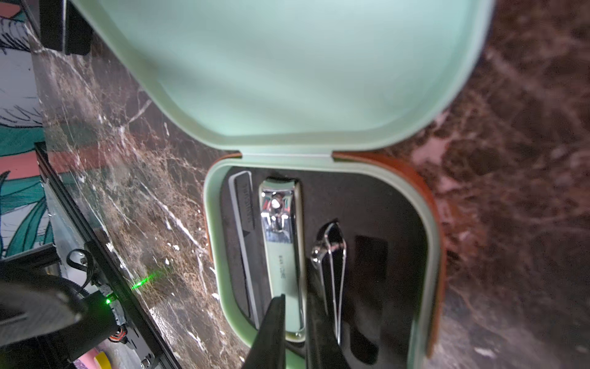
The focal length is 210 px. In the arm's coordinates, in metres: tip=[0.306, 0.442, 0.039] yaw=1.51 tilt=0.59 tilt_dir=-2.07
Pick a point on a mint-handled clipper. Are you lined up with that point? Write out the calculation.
Mint-handled clipper: pixel (279, 192)
Where the gripper would land: (300, 299)
Error right in the image: about -0.007 m
Error up in the image: about 0.050 m
Image right, in the arm's axes = (cos(yaw), sin(yaw)) = (cos(1.51), sin(1.51)) = (0.061, 0.998)
Image up, in the arm's axes = (-sin(yaw), cos(yaw)) = (-0.998, 0.061)
Move = error right * image right + error up * image up = -0.007 * (0.061, 0.998) + 0.050 * (-0.998, 0.061) = (-0.050, -0.004) m
Goal = tip + move = (0.306, 0.442) + (-0.050, -0.004) = (0.256, 0.438) m
Distance to move = sqrt((-0.050)^2 + (-0.004)^2) = 0.050 m
Lined up (within 0.02 m)? 0.050 >= 0.02, so no
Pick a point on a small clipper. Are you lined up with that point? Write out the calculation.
Small clipper: pixel (328, 251)
Where the gripper would land: (300, 299)
Error right in the image: about 0.013 m
Error up in the image: about 0.027 m
Image right, in the arm's axes = (cos(yaw), sin(yaw)) = (cos(1.51), sin(1.51)) = (0.061, 0.998)
Image up, in the arm's axes = (-sin(yaw), cos(yaw)) = (-0.998, 0.061)
Move = error right * image right + error up * image up = 0.013 * (0.061, 0.998) + 0.027 * (-0.998, 0.061) = (-0.026, 0.015) m
Goal = tip + move = (0.306, 0.442) + (-0.026, 0.015) = (0.280, 0.457) m
Distance to move = sqrt((-0.026)^2 + 0.015^2) = 0.030 m
Lined up (within 0.02 m)? 0.030 >= 0.02, so no
